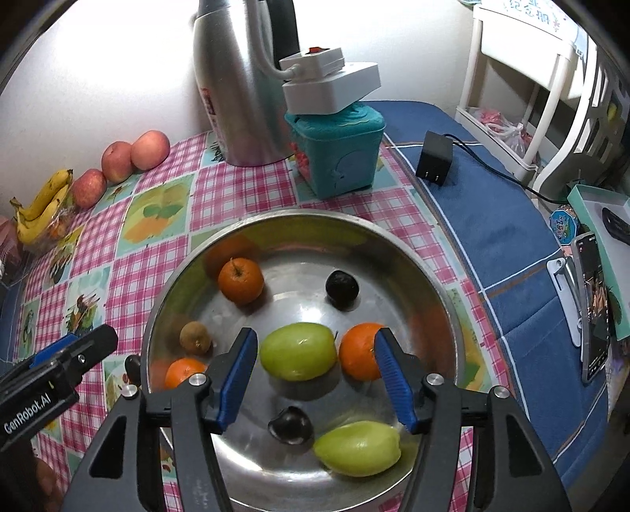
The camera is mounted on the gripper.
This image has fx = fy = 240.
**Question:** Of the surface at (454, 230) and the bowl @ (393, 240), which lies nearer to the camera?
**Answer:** From the camera's viewpoint, the closer of the surface at (454, 230) and the bowl @ (393, 240) is the bowl @ (393, 240).

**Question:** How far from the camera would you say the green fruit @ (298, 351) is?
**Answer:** Along the camera's viewing axis, the green fruit @ (298, 351) is 14.2 centimeters out.

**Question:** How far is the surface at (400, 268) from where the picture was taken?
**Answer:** The depth of the surface at (400, 268) is 17.9 centimeters.

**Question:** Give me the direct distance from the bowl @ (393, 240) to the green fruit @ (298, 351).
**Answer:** The distance of the bowl @ (393, 240) from the green fruit @ (298, 351) is about 10.9 centimeters.

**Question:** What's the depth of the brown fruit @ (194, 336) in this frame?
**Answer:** The scene depth at the brown fruit @ (194, 336) is 16.4 centimeters.

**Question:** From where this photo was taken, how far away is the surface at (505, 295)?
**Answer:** From where the picture was taken, the surface at (505, 295) is about 18.2 centimeters away.

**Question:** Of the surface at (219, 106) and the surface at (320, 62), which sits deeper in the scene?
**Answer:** Seen from the camera, of the surface at (219, 106) and the surface at (320, 62) the further one is the surface at (219, 106).

